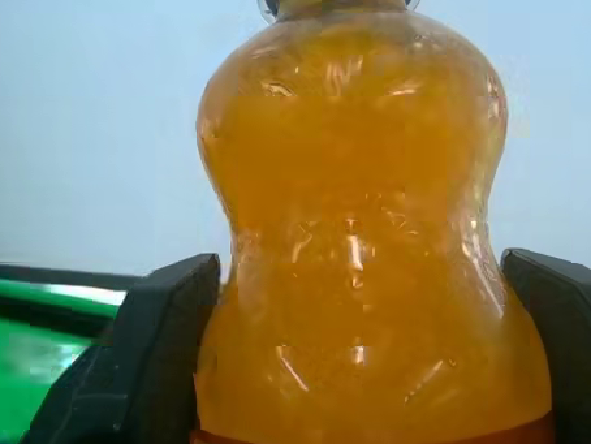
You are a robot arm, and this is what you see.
* **the point at 430,271 depth from viewpoint:** 7.9 cm
* **the point at 194,352 depth estimate:** 8.2 cm
* **the orange soda bottle at 354,190 distance from lens:** 8.5 cm
* **depth to the point at 467,64:** 9.2 cm
* **the point at 176,280 z-depth:** 8.3 cm
